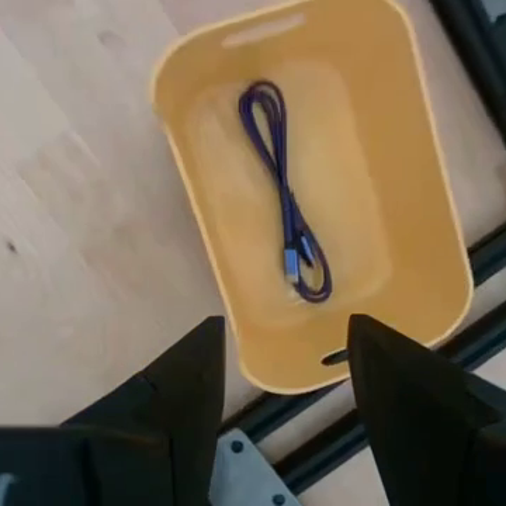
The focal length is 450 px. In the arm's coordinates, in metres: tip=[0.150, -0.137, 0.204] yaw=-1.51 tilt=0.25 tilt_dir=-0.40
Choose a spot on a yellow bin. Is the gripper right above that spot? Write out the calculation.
Yellow bin: pixel (331, 48)
Spot straight below the gripper: (220, 238)
Error right in the image ≈ 0.071 m
Error up in the image ≈ 0.125 m
Image right, in the arm's axes = (cos(yaw), sin(yaw)) = (cos(-1.51), sin(-1.51)) = (0.061, -0.998)
Image up, in the arm's axes = (-sin(yaw), cos(yaw)) = (0.998, 0.061)
Move = error right × image right + error up × image up = 0.071 × (0.061, -0.998) + 0.125 × (0.998, 0.061) = (0.129, -0.063) m
New position = tip + move = (0.150, -0.137) + (0.129, -0.063) = (0.279, -0.200) m
Length of the move = √(0.129² + (-0.063)²) = 0.144 m
Lined up (within 0.02 m)? 0.144 ≥ 0.02, so no
